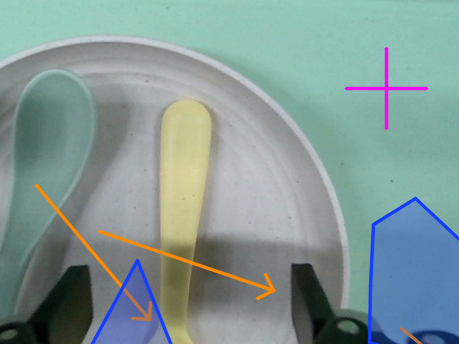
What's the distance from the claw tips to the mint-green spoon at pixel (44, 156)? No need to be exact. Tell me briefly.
0.09 m away.

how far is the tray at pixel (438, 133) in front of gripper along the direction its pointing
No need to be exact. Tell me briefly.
0.04 m in the pointing direction.

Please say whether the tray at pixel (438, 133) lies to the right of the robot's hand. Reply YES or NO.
YES

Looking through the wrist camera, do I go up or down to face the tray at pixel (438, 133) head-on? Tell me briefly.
Direction: up.

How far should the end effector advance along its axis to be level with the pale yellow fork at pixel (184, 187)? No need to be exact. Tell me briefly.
0.03 m from the fingertips.

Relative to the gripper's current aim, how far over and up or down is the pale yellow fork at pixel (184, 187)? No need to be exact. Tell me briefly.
About 0.00 m to the left and 0.03 m up.

